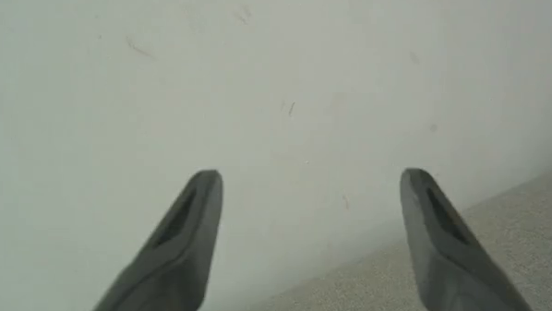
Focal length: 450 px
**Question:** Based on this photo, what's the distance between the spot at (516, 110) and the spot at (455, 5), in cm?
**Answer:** 15.9 centimeters

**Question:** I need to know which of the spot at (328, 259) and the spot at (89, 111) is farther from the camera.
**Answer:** the spot at (328, 259)

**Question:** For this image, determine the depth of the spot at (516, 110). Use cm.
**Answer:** 51.7 centimeters

